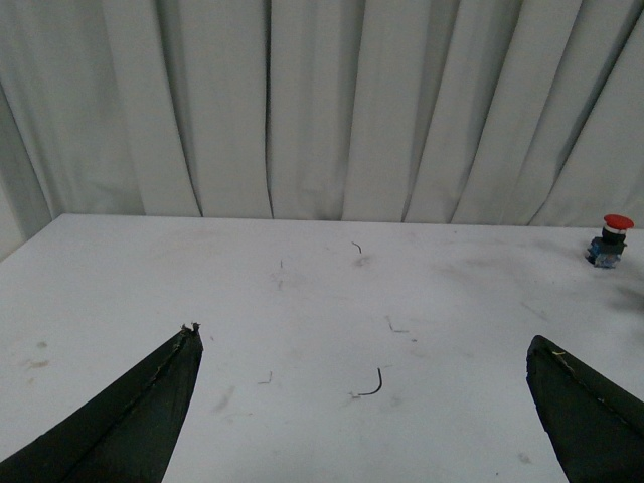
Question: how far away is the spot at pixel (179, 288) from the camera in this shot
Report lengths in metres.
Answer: 0.532 m

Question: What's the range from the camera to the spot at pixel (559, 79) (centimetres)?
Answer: 55.8 cm

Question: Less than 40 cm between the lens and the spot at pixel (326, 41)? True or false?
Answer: false

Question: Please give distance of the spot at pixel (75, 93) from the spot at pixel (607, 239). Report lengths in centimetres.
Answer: 80.7 cm

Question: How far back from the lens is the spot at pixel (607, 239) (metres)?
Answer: 0.592 m

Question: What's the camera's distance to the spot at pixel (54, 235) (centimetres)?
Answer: 63.3 cm

